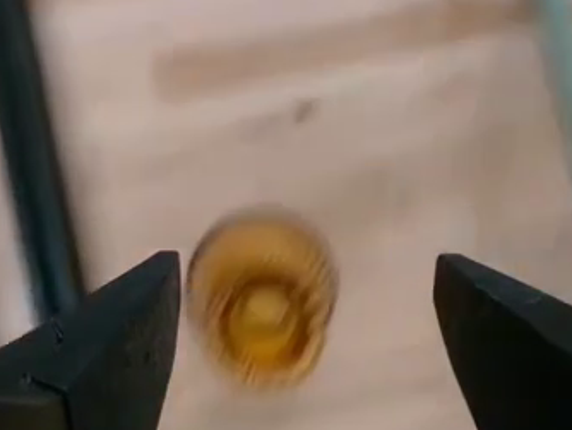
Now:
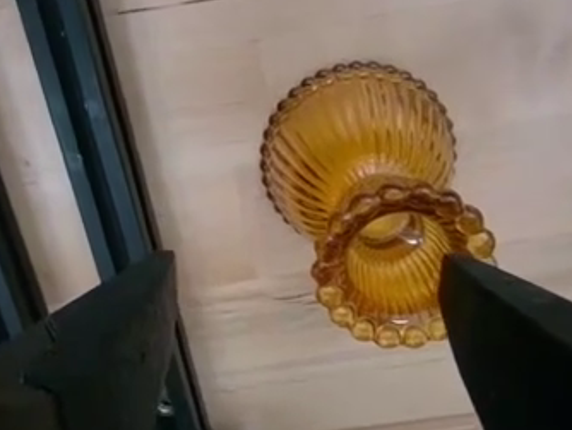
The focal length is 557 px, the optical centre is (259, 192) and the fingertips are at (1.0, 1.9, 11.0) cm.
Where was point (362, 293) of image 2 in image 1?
[252, 356]
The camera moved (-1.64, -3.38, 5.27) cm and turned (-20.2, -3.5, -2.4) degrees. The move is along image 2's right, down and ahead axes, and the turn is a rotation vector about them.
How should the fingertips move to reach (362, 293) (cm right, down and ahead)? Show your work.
Same point in image 1: (252, 356)
Lens distortion: small
Without the rotation = (252, 356) rotated by (20.2, 3.5, 2.4) degrees = (283, 155)
Shift in y = 155 - 293 = -138 px
Pixels from centre = 155 - 192 = -37 px
Depth = (focal length × move down - pixels from centre × move ahead) / shift = (557 × (-3.38) - (-37) × 5.27) / (-138) = (-1882.66 - (-194.99)) / (-138) = -1687.67 / (-138) = 12.2 cm
Right of the camera = (x - centre x) × depth / focal length = (362 - 259) × 12.2 / 557 = 2.3 cm
Down from the camera = (y - centre y) × depth / focal length = (293 - 192) × 12.2 / 557 = 2.2 cm
Offset = (right, down, depth) - fingertips = (2.3, 2.2, 12.2) - (1.0, 1.9, 11.0) = (1.3, 0.3, 1.2) cm
Would the fingertips close on that exact spot? maybe
